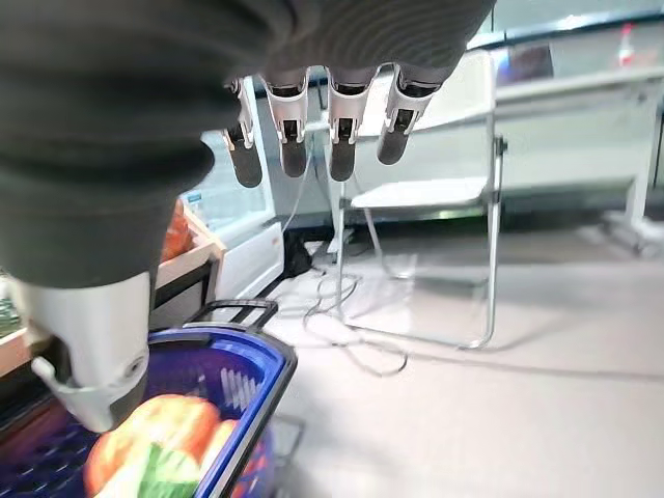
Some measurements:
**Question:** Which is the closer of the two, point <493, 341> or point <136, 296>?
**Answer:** Point <136, 296>.

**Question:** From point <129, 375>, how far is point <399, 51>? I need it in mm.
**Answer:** 107 millimeters.

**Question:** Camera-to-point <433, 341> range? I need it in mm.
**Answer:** 1019 millimeters.

